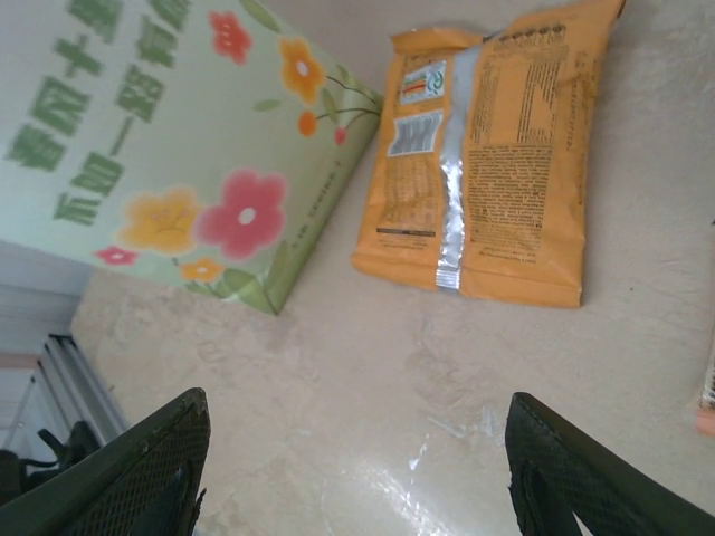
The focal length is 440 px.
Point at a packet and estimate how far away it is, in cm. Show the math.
Pixel: (475, 207)
Edges: (463, 294), (502, 32)
Size in the image = sqrt((502 - 463)**2 + (294 - 32)**2) = 265 px
True size ~ 16.1 cm
Distance = focal length * true size / size in the image = 440 * 16.1 / 265 = 26.7 cm
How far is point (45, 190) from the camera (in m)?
0.219
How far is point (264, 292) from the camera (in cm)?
35.6
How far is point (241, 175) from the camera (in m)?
0.282
